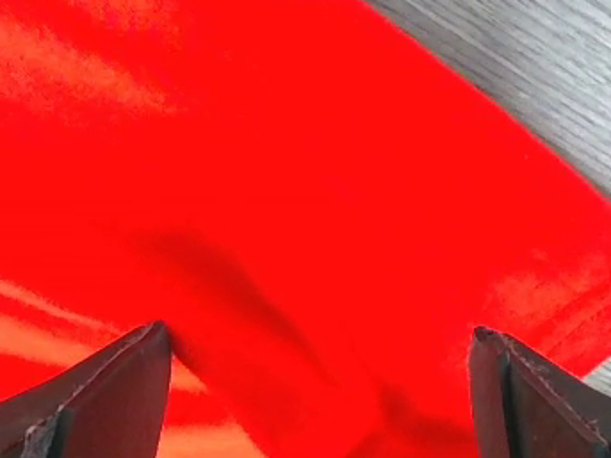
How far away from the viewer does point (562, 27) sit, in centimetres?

~15.2cm.

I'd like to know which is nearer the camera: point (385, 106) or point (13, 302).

Point (385, 106).

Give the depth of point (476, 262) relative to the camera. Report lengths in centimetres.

~17.4cm.

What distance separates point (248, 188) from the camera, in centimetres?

~17.1cm.

